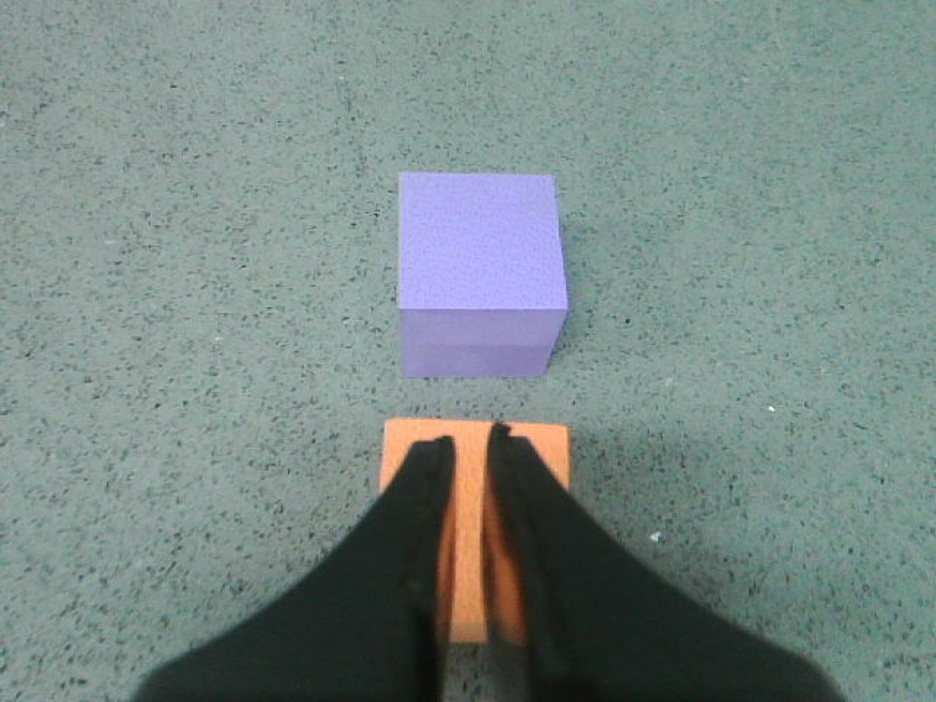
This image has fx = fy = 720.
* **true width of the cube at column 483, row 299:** 5.9 centimeters
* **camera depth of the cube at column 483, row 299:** 25.2 centimeters
